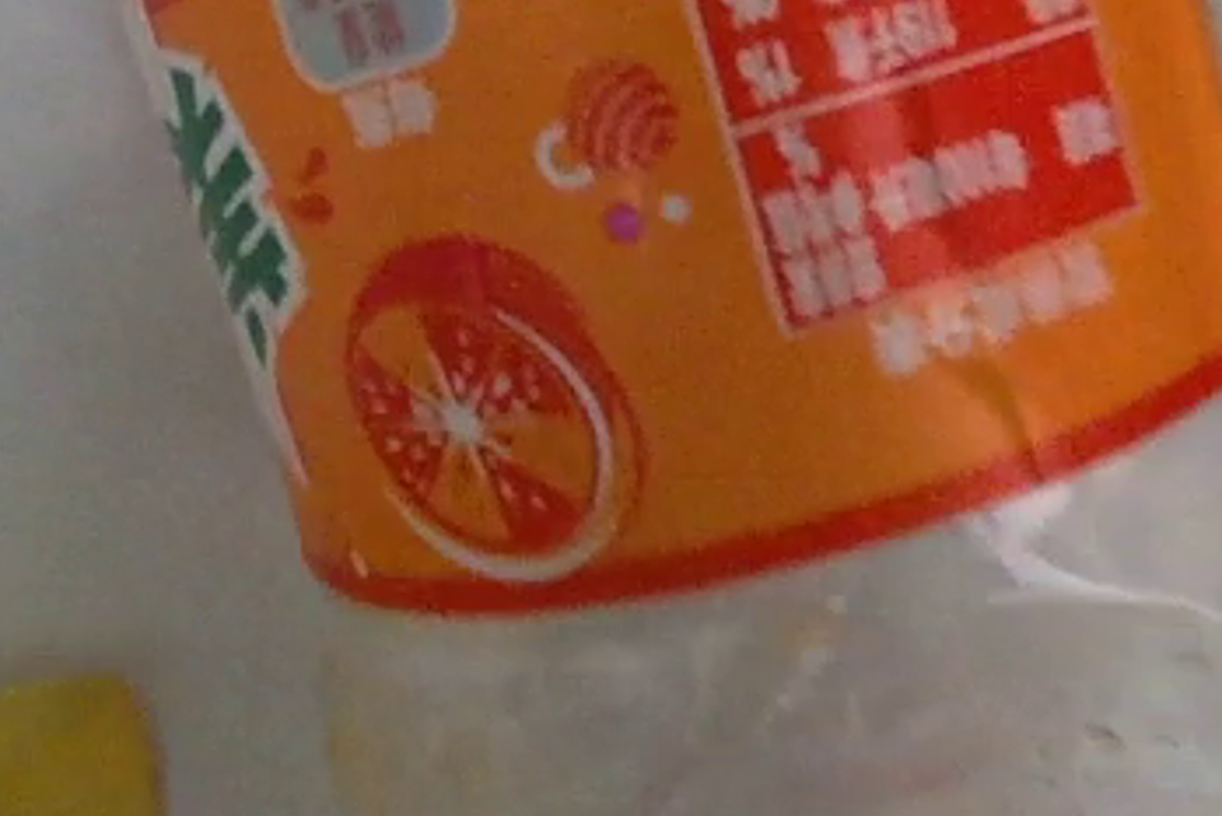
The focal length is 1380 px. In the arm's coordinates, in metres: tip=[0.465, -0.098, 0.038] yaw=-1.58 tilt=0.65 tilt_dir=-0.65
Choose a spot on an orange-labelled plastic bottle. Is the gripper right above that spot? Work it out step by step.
Orange-labelled plastic bottle: pixel (695, 22)
Spot straight below the gripper: (718, 741)
Gap right in the picture ~ -0.015 m
Gap up in the picture ~ 0.042 m
Picture right, in the arm's axes = (cos(yaw), sin(yaw)) = (cos(-1.58), sin(-1.58)) = (-0.009, -1.000)
Picture up, in the arm's axes = (-sin(yaw), cos(yaw)) = (1.000, -0.009)
Move = gap right * picture right + gap up * picture up = -0.015 * (-0.009, -1.000) + 0.042 * (1.000, -0.009) = (0.042, 0.015) m
New position = tip + move = (0.465, -0.098) + (0.042, 0.015) = (0.507, -0.083) m
Length of the move = sqrt(0.042**2 + 0.015**2) = 0.045 m
Lined up (within 0.02 m)? 0.045 >= 0.02, so no
